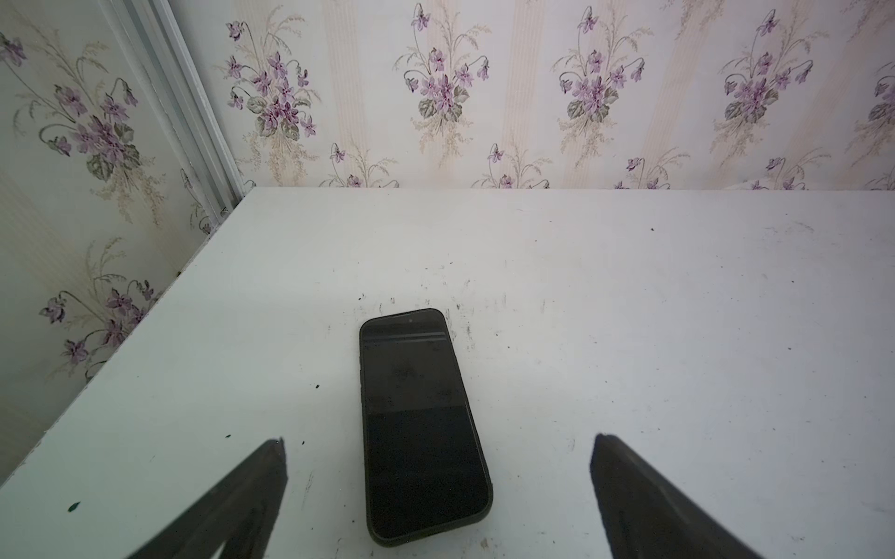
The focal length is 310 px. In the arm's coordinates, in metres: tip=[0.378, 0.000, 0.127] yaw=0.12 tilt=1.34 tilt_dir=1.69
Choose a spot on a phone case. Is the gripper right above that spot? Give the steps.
Phone case: at (387, 542)
Going straight down, the gripper lands at: (443, 556)
Gap right in the picture ≈ -0.031 m
Gap up in the picture ≈ 0.005 m
Picture right, in the arm's axes = (cos(yaw), sin(yaw)) = (cos(0.12), sin(0.12)) = (0.993, 0.120)
Picture up, in the arm's axes = (-sin(yaw), cos(yaw)) = (-0.120, 0.993)
Move = gap right * picture right + gap up * picture up = -0.031 * (0.993, 0.120) + 0.005 * (-0.120, 0.993) = (-0.031, 0.001) m
Target = tip + move = (0.378, 0.000) + (-0.031, 0.001) = (0.347, 0.001) m
Length of the move = sqrt((-0.031)^2 + 0.001^2) = 0.031 m
Lined up (within 0.02 m)? 0.031 >= 0.02, so no
